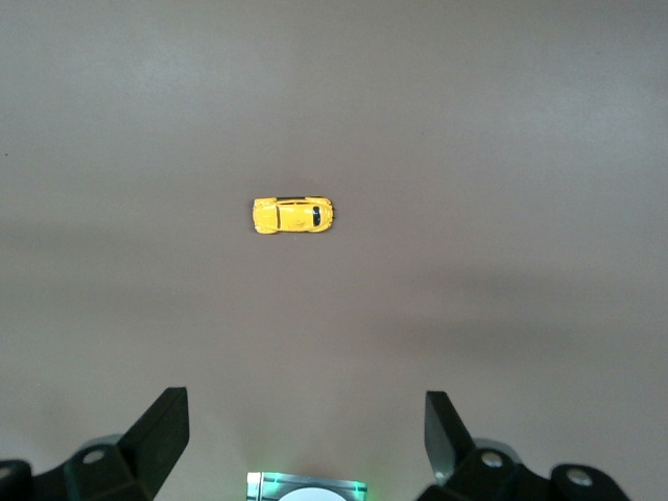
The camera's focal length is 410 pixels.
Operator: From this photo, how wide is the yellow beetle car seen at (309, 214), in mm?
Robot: 44 millimetres
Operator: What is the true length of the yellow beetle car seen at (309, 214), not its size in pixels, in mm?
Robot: 105 millimetres
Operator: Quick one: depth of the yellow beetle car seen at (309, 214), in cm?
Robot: 51.9 centimetres
